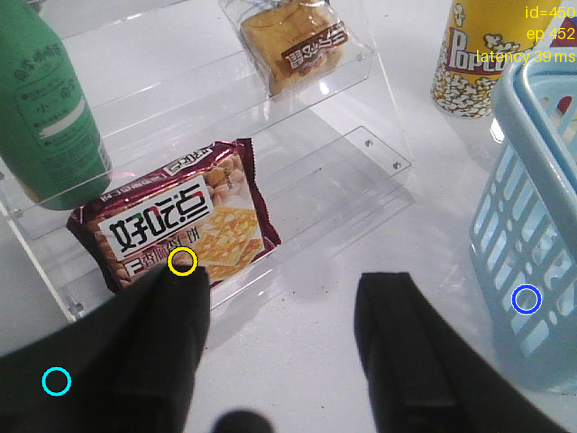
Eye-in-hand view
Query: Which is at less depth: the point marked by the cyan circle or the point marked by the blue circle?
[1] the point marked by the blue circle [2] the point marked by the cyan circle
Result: [2] the point marked by the cyan circle
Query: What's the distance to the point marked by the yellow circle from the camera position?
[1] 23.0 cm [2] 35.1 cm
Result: [2] 35.1 cm
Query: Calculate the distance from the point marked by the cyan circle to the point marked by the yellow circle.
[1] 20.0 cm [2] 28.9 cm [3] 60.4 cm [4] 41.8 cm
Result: [2] 28.9 cm
